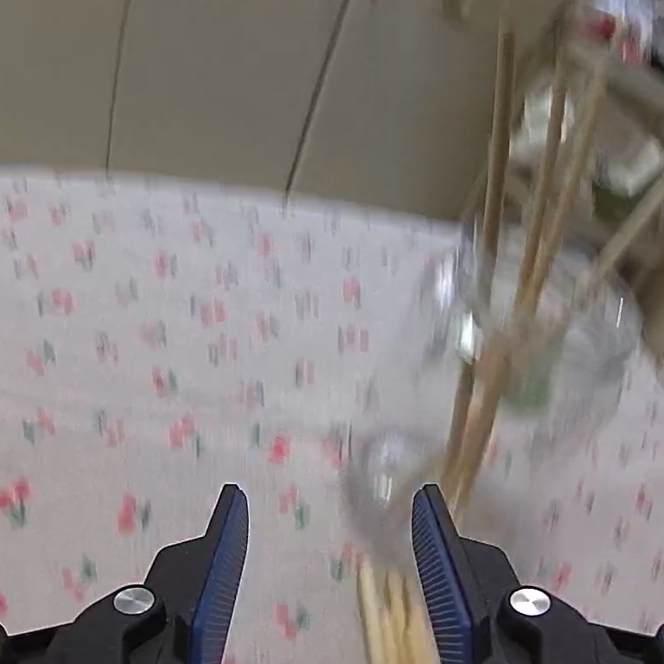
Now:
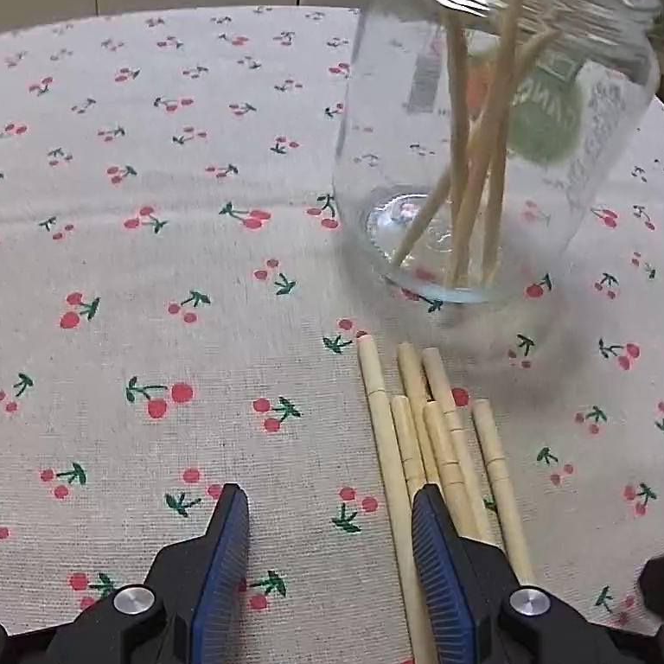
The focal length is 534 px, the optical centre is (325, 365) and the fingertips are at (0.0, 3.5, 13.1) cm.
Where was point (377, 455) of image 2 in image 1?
[368, 660]
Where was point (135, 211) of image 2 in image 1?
[176, 423]
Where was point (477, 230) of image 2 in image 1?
[457, 488]
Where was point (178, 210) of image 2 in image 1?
[213, 431]
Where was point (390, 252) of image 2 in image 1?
[387, 500]
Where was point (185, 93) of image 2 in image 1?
[218, 300]
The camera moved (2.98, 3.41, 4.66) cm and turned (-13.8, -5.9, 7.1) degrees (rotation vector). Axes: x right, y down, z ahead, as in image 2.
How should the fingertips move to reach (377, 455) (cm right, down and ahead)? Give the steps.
Match in image 1: (368, 660)
Lens distortion: too large to triangulate
Depth by eye ≈ 14.2 cm
Right of the camera = (x − centre x) × depth ÷ focal length = (377 − 325) × 14.2 ÷ 534 = 1.4 cm
Down from the camera = (y − centre y) × depth ÷ focal length = (455 − 365) × 14.2 ÷ 534 = 2.4 cm
From the fingertips = (right, down, depth) − fingertips = (1.4, 2.4, 14.2) − (0.0, 3.5, 13.1) = (1.4, -1.1, 1.1) cm
Between the fingers? maybe
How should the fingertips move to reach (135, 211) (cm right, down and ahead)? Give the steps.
Match in image 1: (176, 423)
Lens distortion: too large to triangulate
Depth by eye ≈ 17.9 cm
Right of the camera ≈ -6.9 cm
Down from the camera ≈ -5.6 cm
From the fingertips = (right, down, depth) − fingertips = (-6.9, -5.6, 17.9) − (0.0, 3.5, 13.1) = (-6.9, -9.1, 4.8) cm
Between the fingers? no
